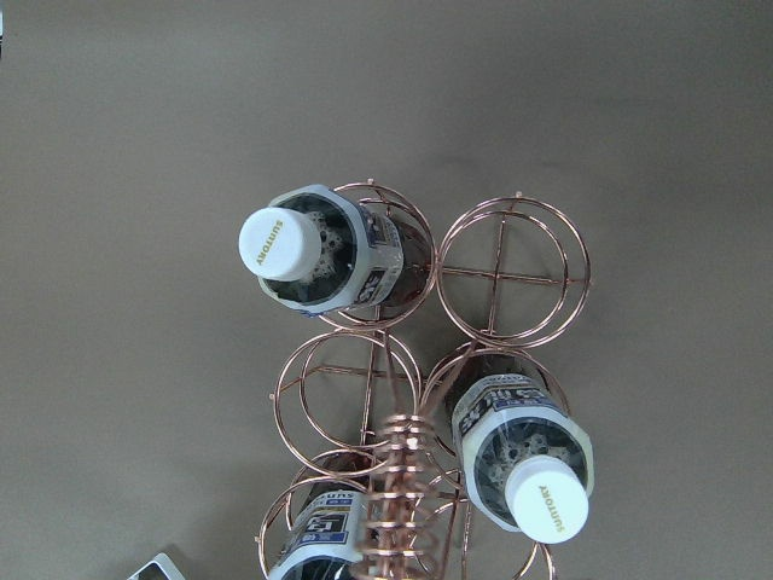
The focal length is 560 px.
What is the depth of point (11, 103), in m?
0.473
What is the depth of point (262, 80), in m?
0.448
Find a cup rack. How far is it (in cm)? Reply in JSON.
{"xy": [414, 488], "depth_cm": 29.1}
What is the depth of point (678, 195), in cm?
41.3
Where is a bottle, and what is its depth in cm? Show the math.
Pixel: (323, 254)
Edge pixels: (307, 315), (356, 204)
Size in the image = √((356 − 307)² + (315 − 204)²) = 121 px
Actual size ≈ 5.8 cm
Distance = focal length × actual size ÷ size in the image = 560 × 5.8 ÷ 121 = 26.8 cm
